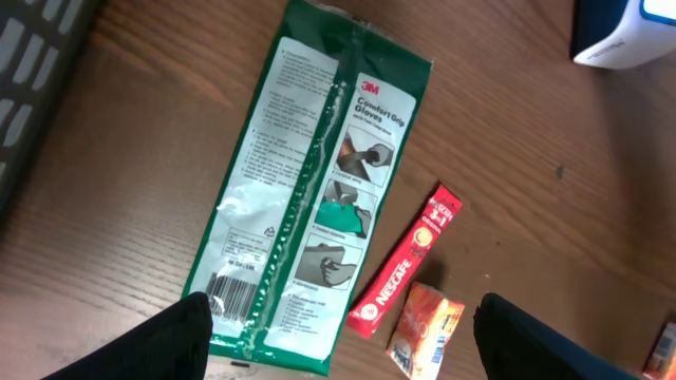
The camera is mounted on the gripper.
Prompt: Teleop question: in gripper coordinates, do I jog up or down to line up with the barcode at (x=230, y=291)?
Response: It's down in the gripper's frame.

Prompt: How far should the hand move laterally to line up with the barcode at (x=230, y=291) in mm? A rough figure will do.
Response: 86 millimeters left or so.

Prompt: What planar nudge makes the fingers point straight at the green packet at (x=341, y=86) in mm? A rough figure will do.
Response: 1 millimeter right and 25 millimeters up.

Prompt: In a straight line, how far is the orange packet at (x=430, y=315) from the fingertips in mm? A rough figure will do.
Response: Close to 216 millimeters.

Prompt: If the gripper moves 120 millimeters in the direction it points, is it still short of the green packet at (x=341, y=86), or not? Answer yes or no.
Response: Yes

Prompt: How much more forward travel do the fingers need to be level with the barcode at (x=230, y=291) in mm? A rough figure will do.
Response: 135 millimeters from the fingertips.

